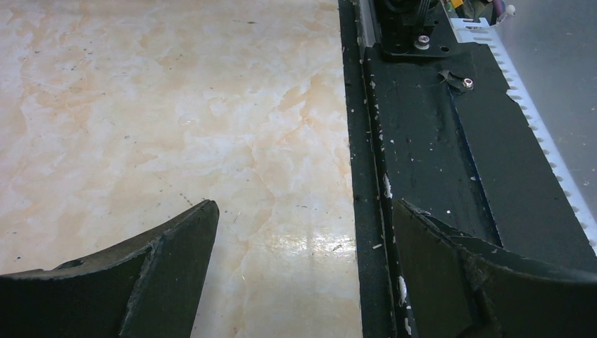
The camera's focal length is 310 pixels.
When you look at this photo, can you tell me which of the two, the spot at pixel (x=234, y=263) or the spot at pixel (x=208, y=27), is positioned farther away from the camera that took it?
spot at pixel (x=208, y=27)
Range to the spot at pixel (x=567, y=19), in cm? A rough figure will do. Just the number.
31
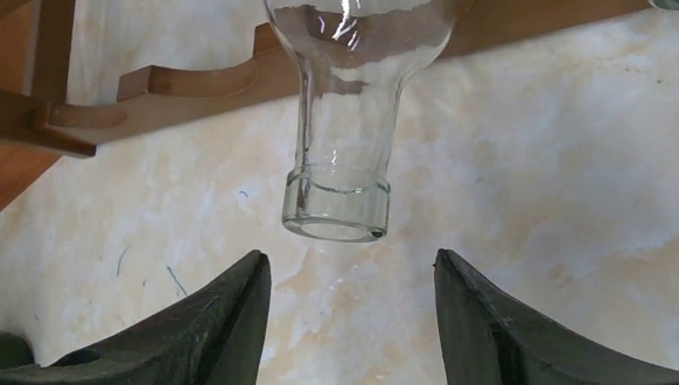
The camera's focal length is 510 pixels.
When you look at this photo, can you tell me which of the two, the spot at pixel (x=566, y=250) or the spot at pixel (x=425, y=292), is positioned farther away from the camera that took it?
spot at pixel (x=425, y=292)
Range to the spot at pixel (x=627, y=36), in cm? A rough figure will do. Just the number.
17
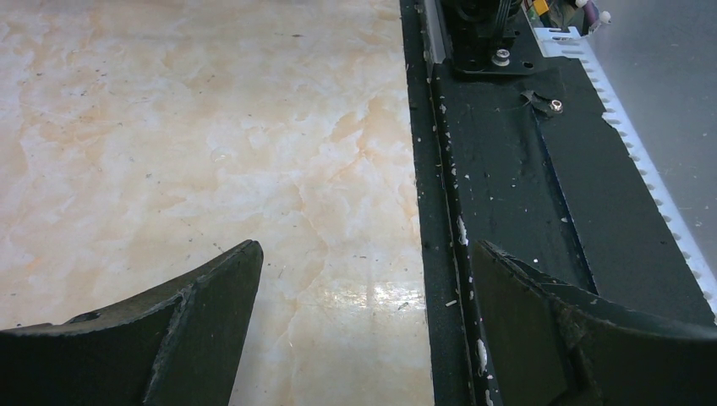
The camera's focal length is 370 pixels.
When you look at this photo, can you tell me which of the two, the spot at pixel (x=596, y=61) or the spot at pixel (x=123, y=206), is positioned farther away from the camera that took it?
spot at pixel (x=596, y=61)
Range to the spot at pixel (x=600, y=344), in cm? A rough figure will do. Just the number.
7
